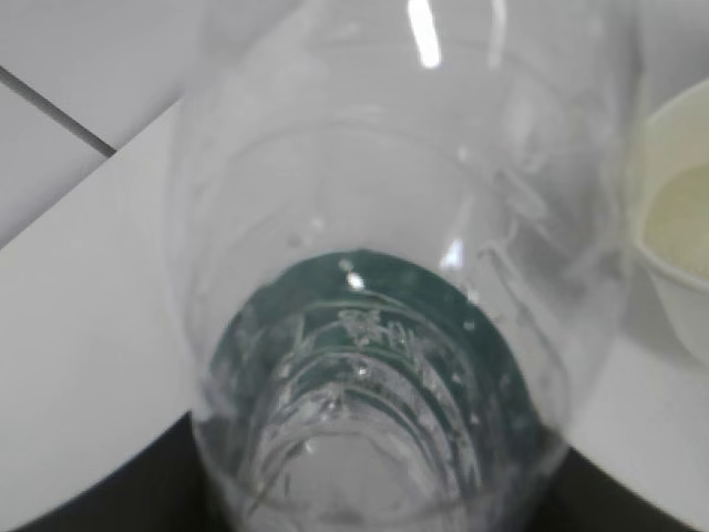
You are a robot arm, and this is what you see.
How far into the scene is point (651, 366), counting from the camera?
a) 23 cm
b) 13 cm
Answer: a
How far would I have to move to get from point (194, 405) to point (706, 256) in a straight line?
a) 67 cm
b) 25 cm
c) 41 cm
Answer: b
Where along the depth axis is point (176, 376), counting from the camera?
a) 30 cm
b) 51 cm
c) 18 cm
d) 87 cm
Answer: a
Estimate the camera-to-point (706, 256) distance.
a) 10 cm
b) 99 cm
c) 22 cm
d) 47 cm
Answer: c
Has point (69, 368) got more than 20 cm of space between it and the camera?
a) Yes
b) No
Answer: a
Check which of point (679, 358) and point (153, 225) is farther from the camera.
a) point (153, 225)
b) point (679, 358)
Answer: a
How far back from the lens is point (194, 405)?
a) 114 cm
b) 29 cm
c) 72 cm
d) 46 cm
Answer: b
